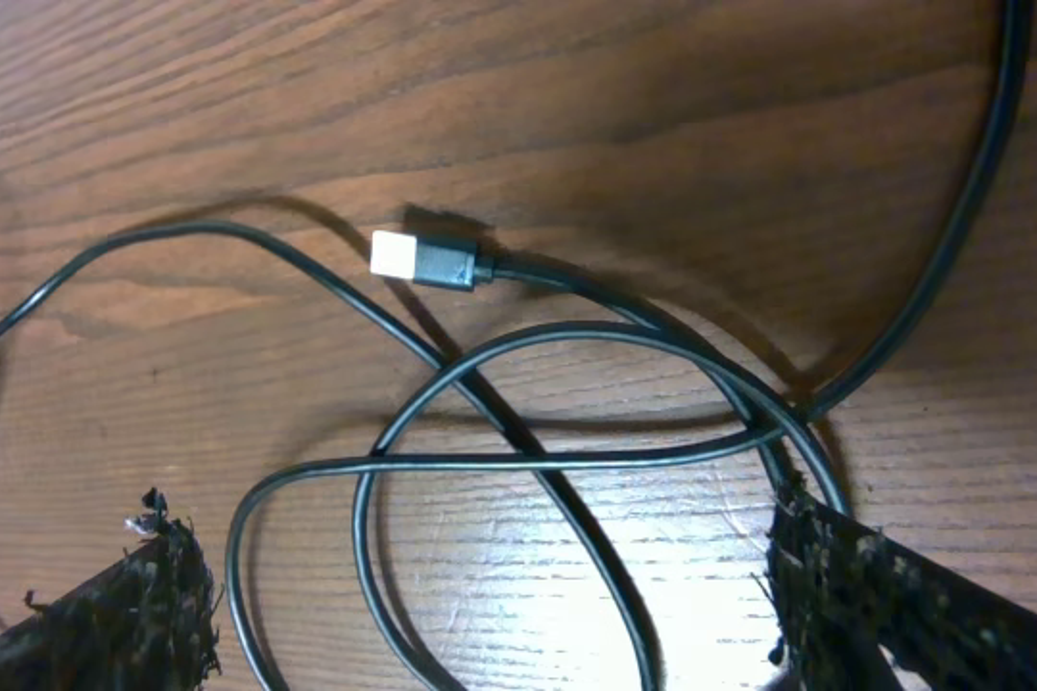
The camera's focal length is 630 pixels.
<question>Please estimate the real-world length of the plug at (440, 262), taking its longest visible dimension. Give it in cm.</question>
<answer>Approximately 3.5 centimetres.</answer>
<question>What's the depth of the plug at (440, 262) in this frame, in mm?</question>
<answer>I'd say 170 millimetres.</answer>
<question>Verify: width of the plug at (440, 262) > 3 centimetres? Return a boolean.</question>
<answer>false</answer>
